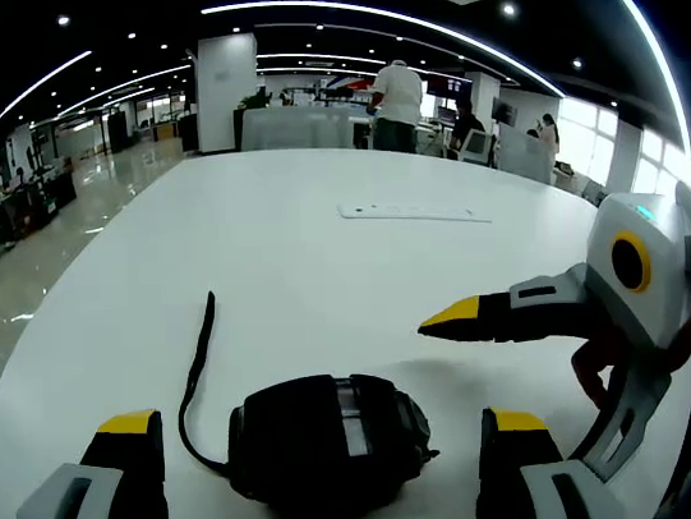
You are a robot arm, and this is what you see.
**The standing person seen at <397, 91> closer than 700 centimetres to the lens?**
Yes.

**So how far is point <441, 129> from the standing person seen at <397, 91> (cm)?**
153.3 centimetres.

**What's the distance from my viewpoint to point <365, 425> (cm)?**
7.5 centimetres.

